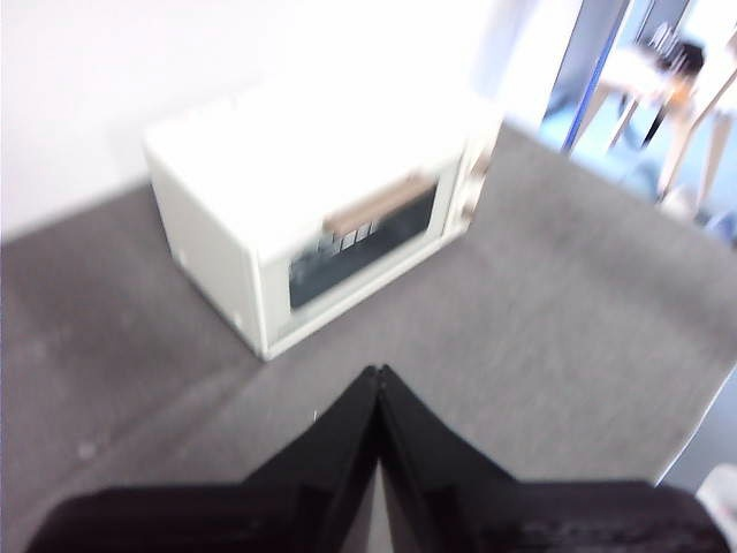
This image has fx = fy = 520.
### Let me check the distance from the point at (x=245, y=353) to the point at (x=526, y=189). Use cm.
55.2 cm or so.

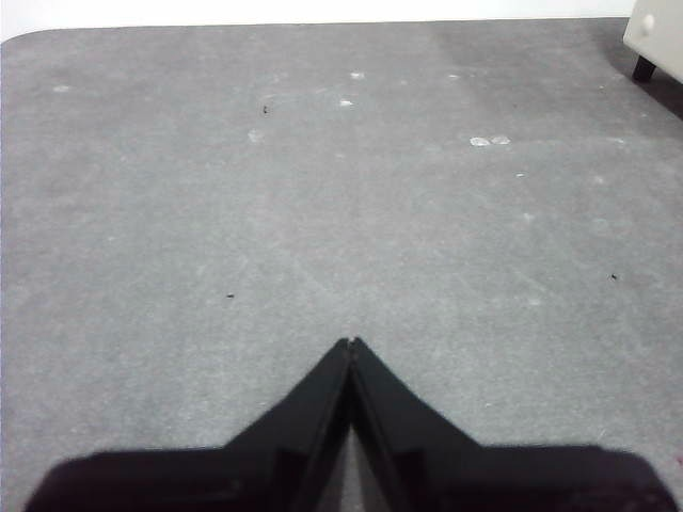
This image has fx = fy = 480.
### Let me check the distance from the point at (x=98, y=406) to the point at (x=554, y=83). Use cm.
49.0 cm or so.

